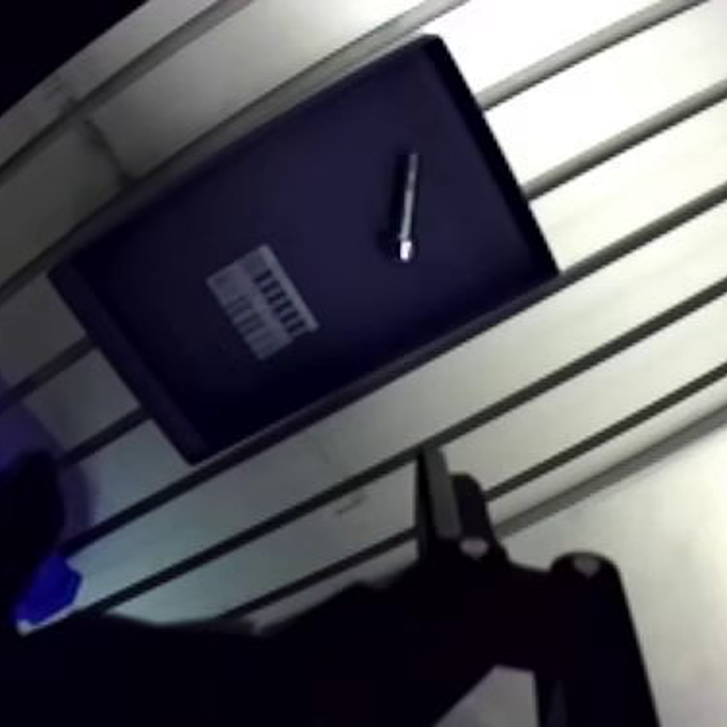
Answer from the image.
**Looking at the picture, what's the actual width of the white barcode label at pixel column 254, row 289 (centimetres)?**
3.5 centimeters

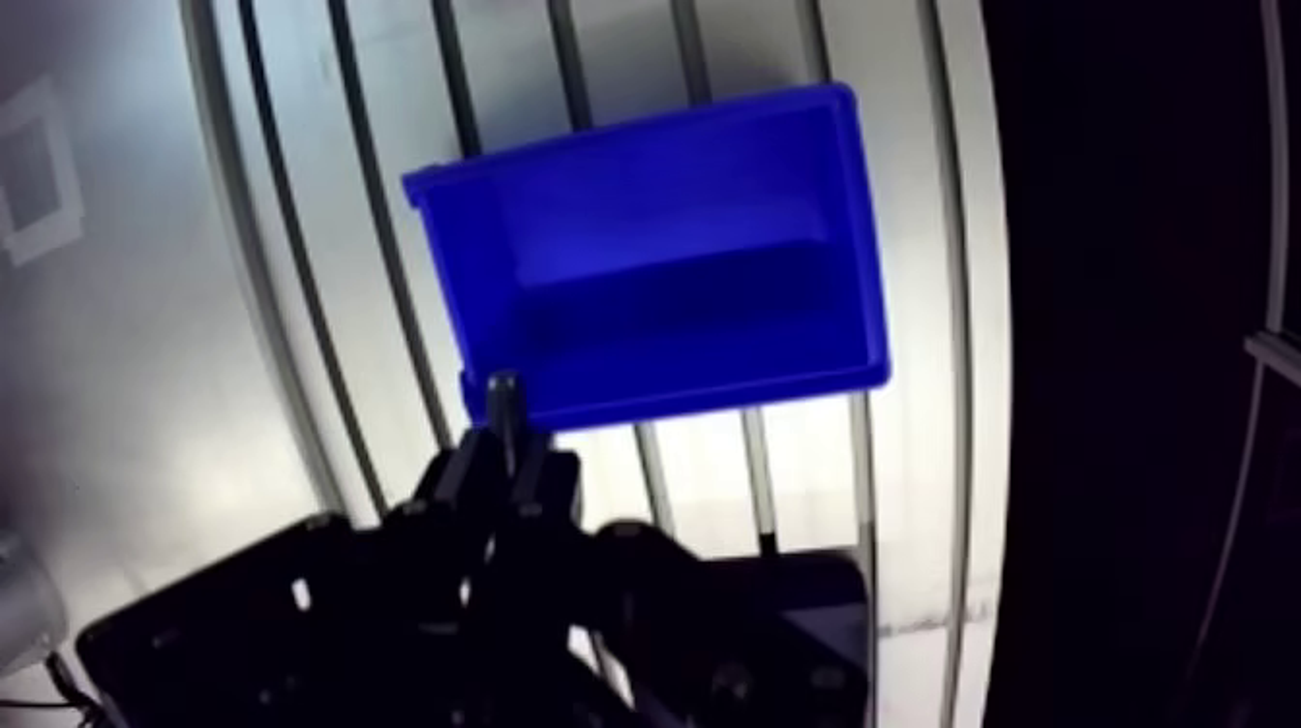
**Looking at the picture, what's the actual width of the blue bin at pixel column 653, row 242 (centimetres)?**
10.0 centimeters

